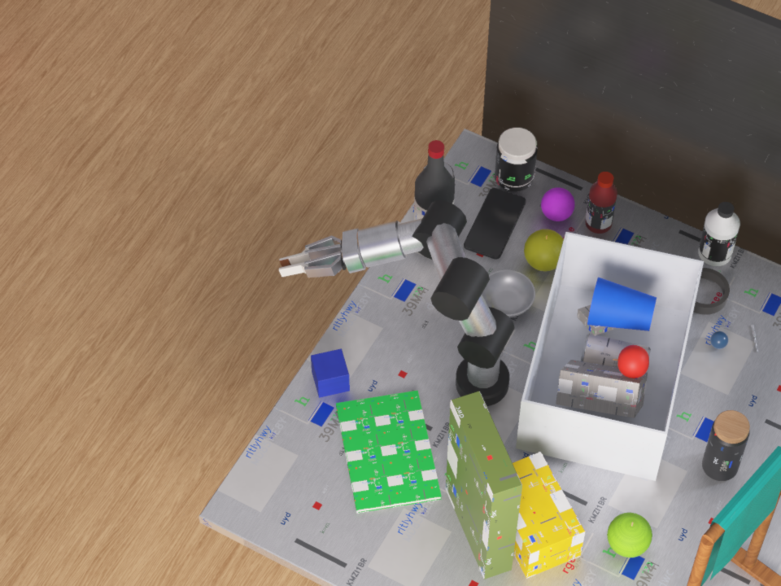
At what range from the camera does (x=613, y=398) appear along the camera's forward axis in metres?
3.415

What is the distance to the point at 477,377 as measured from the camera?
137.36 inches

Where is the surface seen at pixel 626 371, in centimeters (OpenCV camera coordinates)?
(42.3, 14.1, 341.5)

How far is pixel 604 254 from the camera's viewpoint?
356.9 centimetres

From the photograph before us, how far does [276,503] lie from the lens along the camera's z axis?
134.69 inches

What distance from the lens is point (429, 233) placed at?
346.1cm

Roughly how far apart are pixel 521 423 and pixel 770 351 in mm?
539

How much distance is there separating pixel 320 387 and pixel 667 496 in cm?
66.5

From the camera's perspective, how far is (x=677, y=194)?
153.44 inches

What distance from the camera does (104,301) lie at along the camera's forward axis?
14.597ft

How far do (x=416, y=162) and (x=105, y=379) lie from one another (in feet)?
3.121

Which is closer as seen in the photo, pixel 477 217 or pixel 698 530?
pixel 698 530

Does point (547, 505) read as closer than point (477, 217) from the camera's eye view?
Yes

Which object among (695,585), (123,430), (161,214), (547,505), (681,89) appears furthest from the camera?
(161,214)

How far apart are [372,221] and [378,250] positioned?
3.563ft

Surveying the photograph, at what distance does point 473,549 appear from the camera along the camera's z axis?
3.357 meters

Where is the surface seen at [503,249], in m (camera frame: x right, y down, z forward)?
(0.223, -0.085, 3.731)

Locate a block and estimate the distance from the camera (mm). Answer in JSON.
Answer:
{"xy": [330, 373], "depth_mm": 3505}
